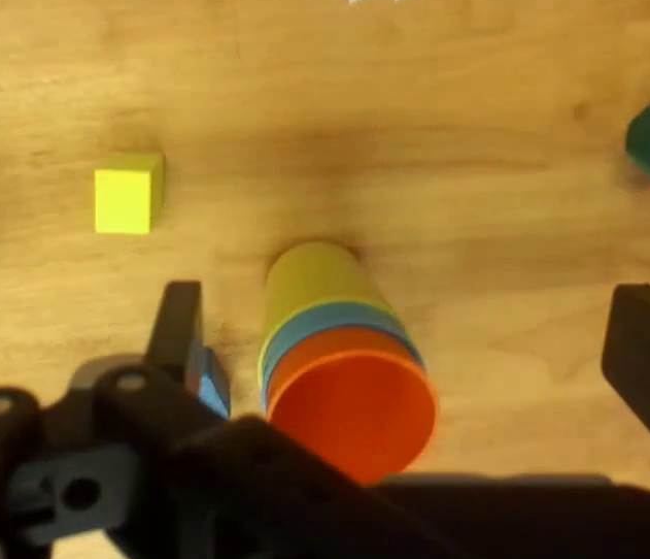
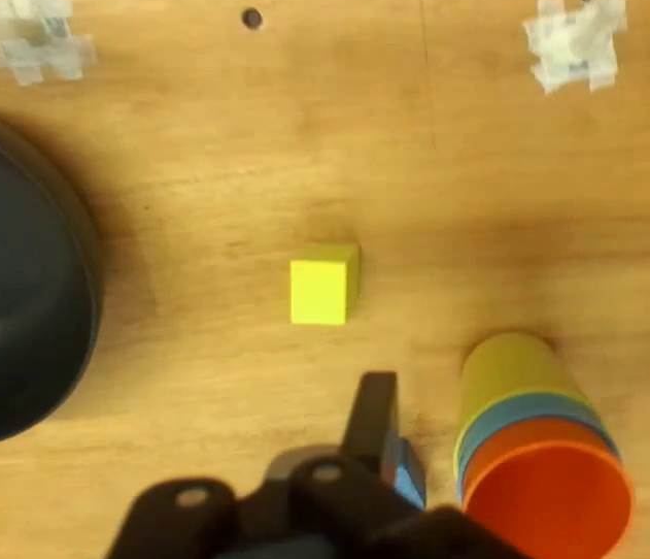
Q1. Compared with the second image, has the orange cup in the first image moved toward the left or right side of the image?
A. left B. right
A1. A

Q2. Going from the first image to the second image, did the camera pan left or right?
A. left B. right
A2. A

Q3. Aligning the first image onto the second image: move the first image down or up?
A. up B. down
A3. B

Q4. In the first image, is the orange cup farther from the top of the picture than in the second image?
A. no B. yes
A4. A

